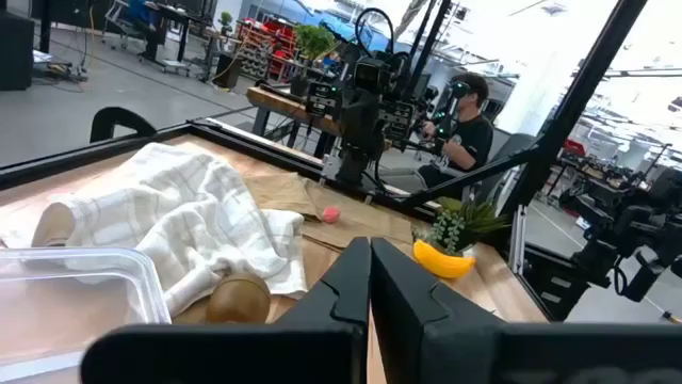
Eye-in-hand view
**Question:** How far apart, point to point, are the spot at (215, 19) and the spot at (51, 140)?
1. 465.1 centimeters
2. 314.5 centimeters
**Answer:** 2. 314.5 centimeters

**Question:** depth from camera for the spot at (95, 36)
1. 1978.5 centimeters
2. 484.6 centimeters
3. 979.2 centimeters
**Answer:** 2. 484.6 centimeters

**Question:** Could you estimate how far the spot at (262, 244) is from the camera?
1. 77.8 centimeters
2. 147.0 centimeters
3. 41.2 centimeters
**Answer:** 3. 41.2 centimeters

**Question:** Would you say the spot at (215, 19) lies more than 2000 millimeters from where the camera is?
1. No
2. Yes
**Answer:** 2. Yes

